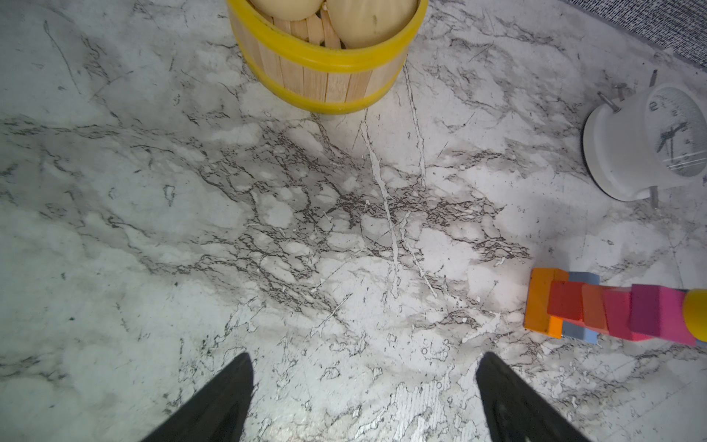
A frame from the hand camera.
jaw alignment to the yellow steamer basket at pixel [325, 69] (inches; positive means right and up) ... [-1.0, 4.1]
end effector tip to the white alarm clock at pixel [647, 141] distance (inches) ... 13.4
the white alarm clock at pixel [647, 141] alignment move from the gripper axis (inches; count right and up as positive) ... [11.1, 2.0]
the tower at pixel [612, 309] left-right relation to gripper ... right
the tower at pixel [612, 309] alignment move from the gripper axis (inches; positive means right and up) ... [7.0, -1.6]
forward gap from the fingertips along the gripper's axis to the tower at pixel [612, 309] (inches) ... 2.7
